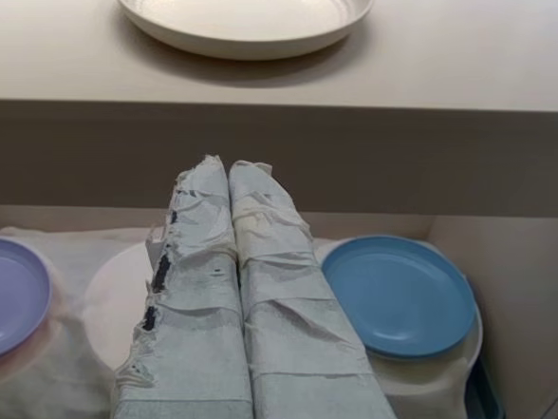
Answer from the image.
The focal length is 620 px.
Where in the image can you see a blue plate? (Use "N/A" if it's out of view.)
Answer: (398, 295)
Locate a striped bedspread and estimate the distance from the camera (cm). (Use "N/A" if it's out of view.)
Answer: N/A
